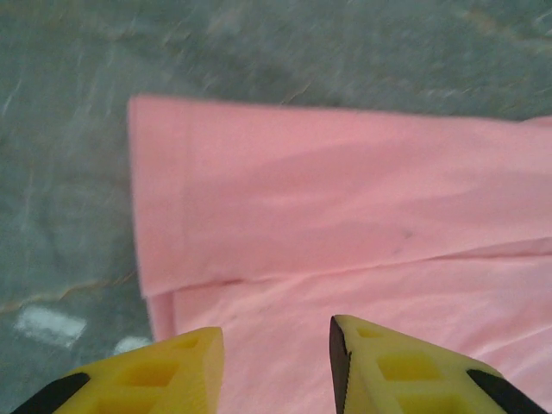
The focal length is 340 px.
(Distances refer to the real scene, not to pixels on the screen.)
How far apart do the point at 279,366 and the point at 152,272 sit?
3.31 inches

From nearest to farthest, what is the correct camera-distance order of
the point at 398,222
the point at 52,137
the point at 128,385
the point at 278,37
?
the point at 128,385 → the point at 52,137 → the point at 278,37 → the point at 398,222

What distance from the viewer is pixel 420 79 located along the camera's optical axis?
20.0cm

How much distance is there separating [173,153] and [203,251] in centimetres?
4.9

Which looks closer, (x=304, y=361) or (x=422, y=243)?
(x=304, y=361)

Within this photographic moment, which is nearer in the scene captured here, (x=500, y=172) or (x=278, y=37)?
(x=278, y=37)

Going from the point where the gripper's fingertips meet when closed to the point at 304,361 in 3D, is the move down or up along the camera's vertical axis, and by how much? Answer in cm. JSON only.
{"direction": "down", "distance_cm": 4.9}

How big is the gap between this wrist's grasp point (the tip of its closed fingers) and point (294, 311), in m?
0.091

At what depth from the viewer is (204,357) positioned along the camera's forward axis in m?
0.073

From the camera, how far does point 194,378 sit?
65mm

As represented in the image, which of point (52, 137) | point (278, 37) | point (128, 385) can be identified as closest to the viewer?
point (128, 385)

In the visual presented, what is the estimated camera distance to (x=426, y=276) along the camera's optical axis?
20.7 cm

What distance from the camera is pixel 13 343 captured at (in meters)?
0.146

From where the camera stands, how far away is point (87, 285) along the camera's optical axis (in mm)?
153

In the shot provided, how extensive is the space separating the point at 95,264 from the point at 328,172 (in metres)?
0.124

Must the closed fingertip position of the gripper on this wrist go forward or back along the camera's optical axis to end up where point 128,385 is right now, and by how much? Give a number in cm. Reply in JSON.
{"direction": "back", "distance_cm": 3.2}

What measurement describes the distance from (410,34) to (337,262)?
0.139 meters

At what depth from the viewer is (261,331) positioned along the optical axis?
0.580 feet

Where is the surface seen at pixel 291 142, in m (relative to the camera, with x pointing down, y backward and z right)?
(-0.034, -0.178, 0.011)

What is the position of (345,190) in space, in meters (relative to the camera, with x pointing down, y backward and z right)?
(-0.010, -0.188, 0.041)

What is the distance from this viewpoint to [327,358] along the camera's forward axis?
18.7 cm

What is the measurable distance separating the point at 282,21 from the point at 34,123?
12.6 centimetres

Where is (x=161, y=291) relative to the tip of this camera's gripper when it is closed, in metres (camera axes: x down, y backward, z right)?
(0.005, -0.067, -0.054)

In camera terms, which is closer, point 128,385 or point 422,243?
point 128,385

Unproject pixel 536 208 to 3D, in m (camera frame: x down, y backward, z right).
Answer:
(0.000, -0.230, 0.181)

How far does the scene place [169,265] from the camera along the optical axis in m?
0.162

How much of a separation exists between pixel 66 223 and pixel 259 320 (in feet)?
0.336
